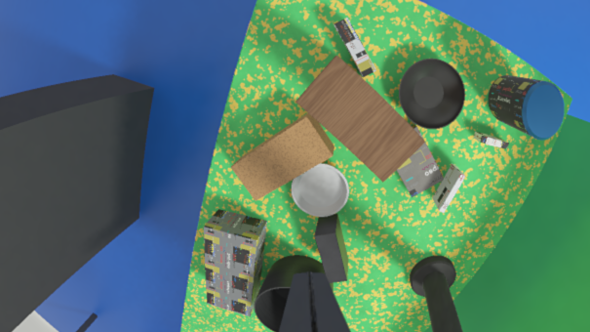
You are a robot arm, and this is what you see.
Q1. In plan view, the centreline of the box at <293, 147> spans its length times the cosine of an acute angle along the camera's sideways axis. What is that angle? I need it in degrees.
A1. 35

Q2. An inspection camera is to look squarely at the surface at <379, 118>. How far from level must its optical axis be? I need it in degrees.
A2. 90

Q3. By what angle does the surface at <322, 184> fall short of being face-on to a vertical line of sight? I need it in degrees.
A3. 0

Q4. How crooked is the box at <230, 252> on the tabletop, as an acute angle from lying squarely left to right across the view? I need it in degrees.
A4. 82

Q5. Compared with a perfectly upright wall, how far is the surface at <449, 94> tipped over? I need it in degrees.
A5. 57

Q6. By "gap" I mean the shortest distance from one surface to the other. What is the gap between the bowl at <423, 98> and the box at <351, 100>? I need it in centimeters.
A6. 0.6

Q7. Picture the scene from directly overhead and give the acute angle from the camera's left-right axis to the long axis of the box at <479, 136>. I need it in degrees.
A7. 7

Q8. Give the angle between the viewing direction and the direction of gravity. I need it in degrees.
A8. 22

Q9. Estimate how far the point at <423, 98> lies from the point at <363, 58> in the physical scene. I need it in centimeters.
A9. 11.1

